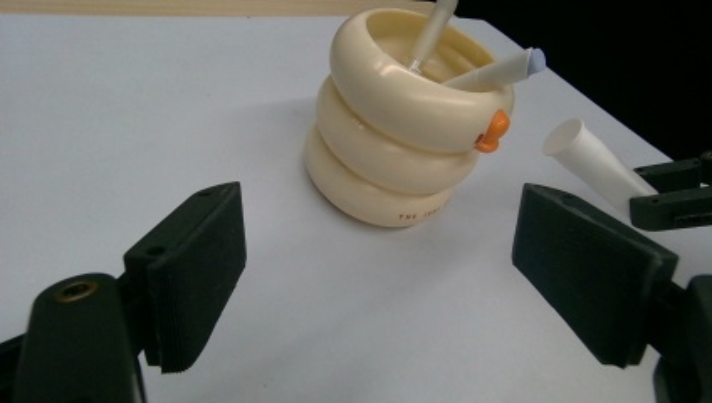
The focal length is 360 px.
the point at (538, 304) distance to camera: 0.230 meters
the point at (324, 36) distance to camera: 0.372 meters
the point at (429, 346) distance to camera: 0.188 meters
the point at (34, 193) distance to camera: 0.176 meters
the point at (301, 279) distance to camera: 0.191 meters
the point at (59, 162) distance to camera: 0.192 meters
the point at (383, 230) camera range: 0.230 meters
